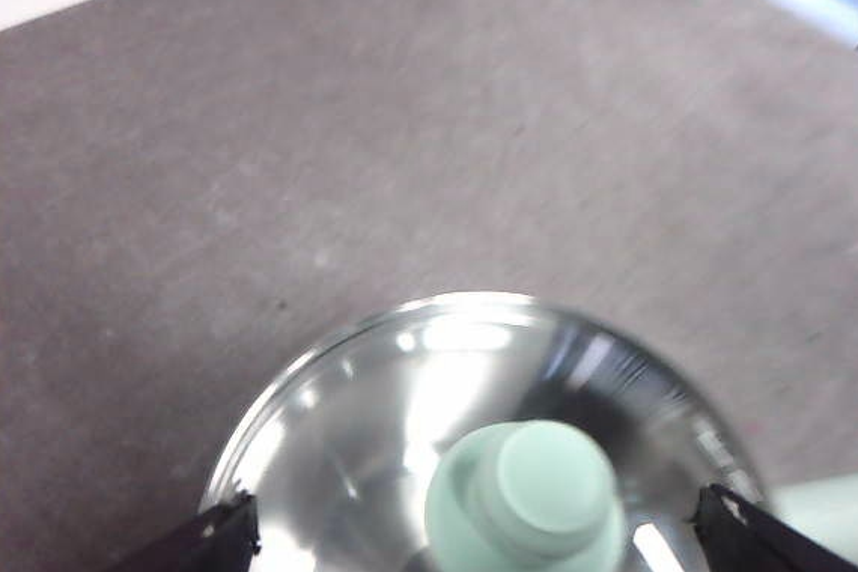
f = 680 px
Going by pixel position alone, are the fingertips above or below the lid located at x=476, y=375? below
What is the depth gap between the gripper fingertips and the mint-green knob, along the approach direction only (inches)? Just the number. 0.8
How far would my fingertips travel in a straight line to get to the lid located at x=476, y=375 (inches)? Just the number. 4.1
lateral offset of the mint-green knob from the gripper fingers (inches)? right by 0.3
